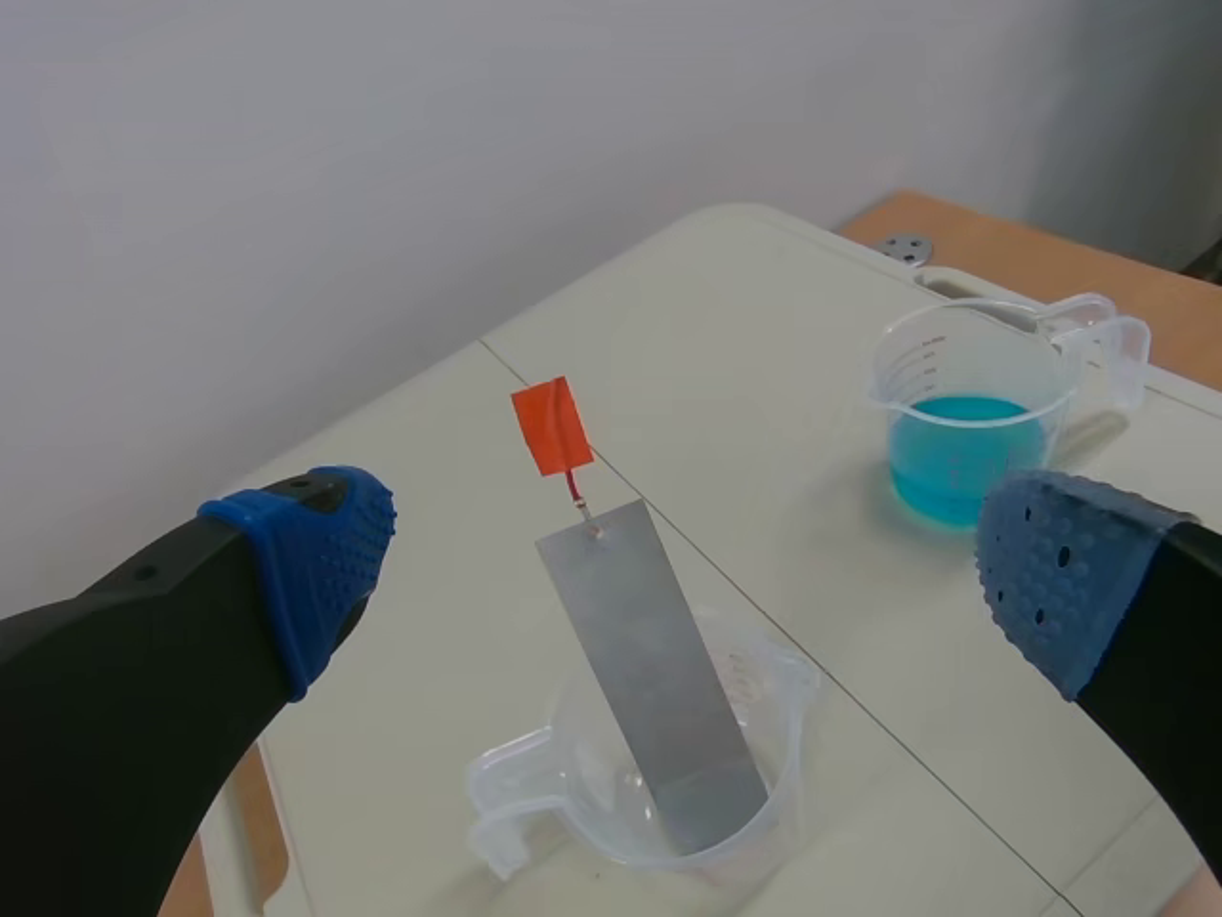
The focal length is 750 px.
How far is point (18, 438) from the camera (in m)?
0.606
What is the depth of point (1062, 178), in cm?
123.6
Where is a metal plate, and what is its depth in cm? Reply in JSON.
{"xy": [608, 564], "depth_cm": 28.2}
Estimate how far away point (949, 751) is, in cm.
31.4
